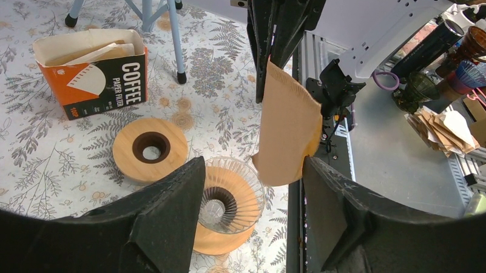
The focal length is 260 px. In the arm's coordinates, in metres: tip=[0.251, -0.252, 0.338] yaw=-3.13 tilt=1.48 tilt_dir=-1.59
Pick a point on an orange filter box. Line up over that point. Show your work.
Orange filter box: pixel (99, 78)
Spot straight below the gripper: (191, 255)
Offset right in the image ≈ -0.185 m
Offset up in the image ≈ 0.227 m
Image right, in the arm's axes = (cos(yaw), sin(yaw)) = (cos(-3.13), sin(-3.13)) = (-1.000, -0.012)
Image up, in the arm's axes = (-sin(yaw), cos(yaw)) = (0.012, -1.000)
Move = offset right * image right + offset up * image up = -0.185 * (-1.000, -0.012) + 0.227 * (0.012, -1.000) = (0.188, -0.225) m
Target = tip + move = (0.251, -0.252) + (0.188, -0.225) = (0.439, -0.477) m
Length of the move = sqrt(0.188^2 + (-0.225)^2) = 0.293 m
Lined up already (within 0.02 m)? 0.293 >= 0.02, so no
